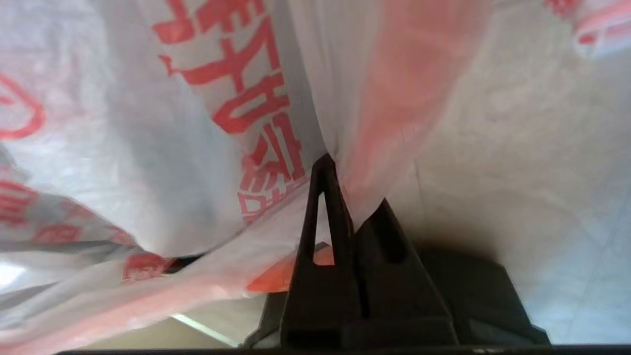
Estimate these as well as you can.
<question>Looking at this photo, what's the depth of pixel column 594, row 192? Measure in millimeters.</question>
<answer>Close to 477 mm.</answer>
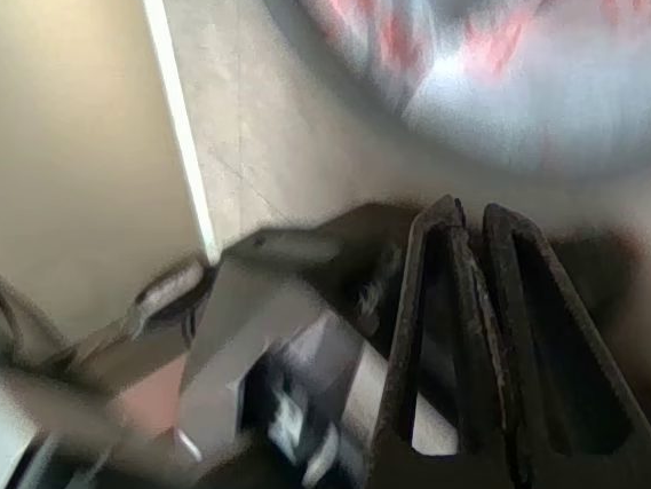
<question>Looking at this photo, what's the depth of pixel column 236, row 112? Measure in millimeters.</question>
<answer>Close to 966 mm.</answer>
